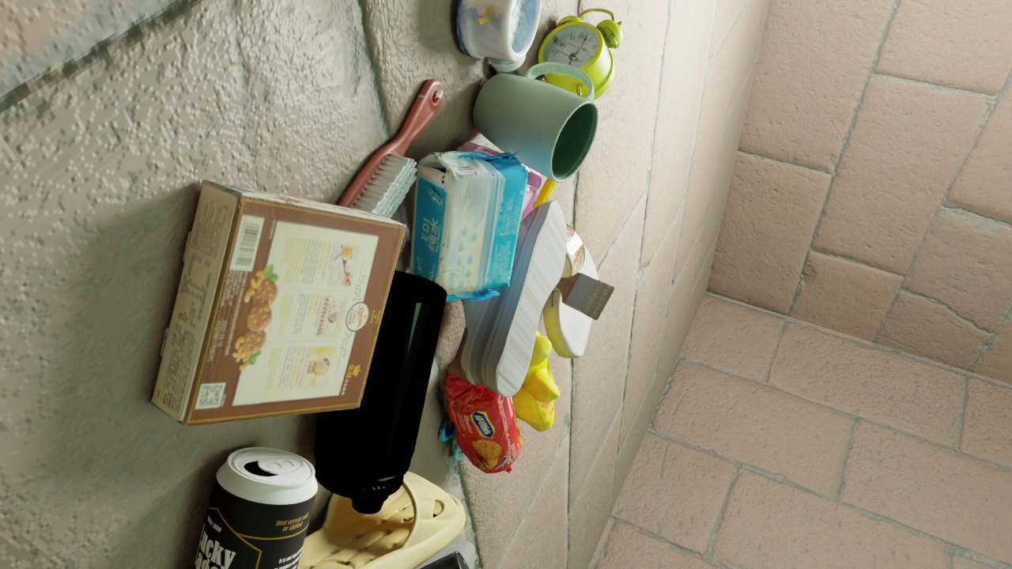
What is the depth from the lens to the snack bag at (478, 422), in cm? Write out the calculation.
Edge pixels: (465, 380), (486, 473)
Actual span across the view: about 11.6 cm
Apparent span = sqrt((486 - 465)^2 + (473 - 380)^2) = 95 px
Focal length: about 730 px
Distance from the camera = focal length * actual span / apparent span = 730 * 11.6 / 95 = 89.1 cm
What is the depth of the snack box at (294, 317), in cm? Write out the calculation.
Edge pixels: (249, 190), (196, 424)
Actual span across the view: about 16.0 cm
Apparent span = sqrt((249 - 196)^2 + (424 - 190)^2) = 240 px
Distance from the camera = focal length * actual span / apparent span = 730 * 16.0 / 240 = 48.7 cm
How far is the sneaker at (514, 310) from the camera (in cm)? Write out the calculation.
Edge pixels: (550, 200), (483, 386)
Actual span across the view: about 21.6 cm
Apparent span = sqrt((550 - 483)^2 + (386 - 200)^2) = 198 px
Distance from the camera = focal length * actual span / apparent span = 730 * 21.6 / 198 = 79.6 cm
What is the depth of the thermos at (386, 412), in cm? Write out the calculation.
Edge pixels: (427, 279), (352, 507)
Actual span across the view: about 20.3 cm
Apparent span = sqrt((427 - 352)^2 + (507 - 279)^2) = 240 px
Distance from the camera = focal length * actual span / apparent span = 730 * 20.3 / 240 = 61.7 cm
